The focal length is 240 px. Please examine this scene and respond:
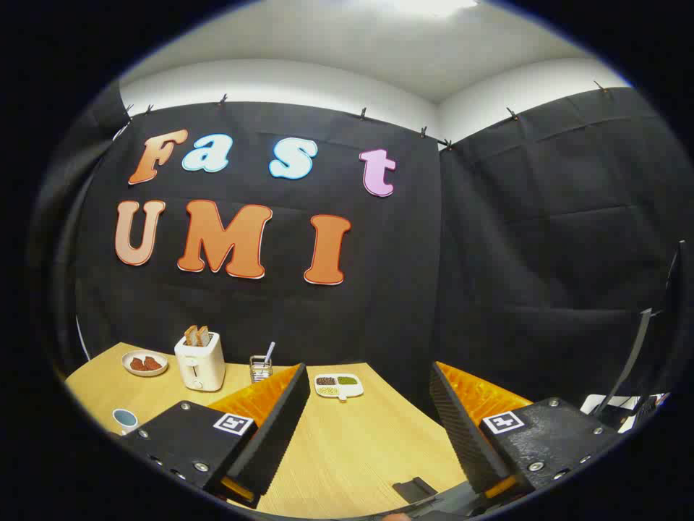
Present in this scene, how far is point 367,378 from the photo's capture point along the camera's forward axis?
759 mm

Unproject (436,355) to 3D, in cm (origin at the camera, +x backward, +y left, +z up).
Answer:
(-99.6, -42.1, -52.5)

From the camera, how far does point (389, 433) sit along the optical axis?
1.398 ft

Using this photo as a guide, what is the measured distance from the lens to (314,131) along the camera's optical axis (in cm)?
98.3

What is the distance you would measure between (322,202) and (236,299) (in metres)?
0.555

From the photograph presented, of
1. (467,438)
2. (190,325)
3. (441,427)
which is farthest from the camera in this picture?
(190,325)

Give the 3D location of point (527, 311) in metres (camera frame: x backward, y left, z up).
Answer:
(-0.635, -0.626, -0.201)

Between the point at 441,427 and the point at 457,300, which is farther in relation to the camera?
the point at 457,300

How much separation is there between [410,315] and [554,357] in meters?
0.660

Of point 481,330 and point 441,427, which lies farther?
point 481,330

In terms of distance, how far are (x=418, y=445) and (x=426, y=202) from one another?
3.714 feet

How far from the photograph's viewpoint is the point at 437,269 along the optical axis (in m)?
1.072

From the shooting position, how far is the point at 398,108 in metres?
1.262

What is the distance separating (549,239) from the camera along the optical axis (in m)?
0.591

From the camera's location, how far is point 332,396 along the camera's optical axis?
0.619 m

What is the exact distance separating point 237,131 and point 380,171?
73.9cm

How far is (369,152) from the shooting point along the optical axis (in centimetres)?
105.5

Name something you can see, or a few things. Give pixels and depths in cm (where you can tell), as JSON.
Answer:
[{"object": "toaster", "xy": [199, 362], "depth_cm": 52.4}, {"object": "table", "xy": [350, 449]}]
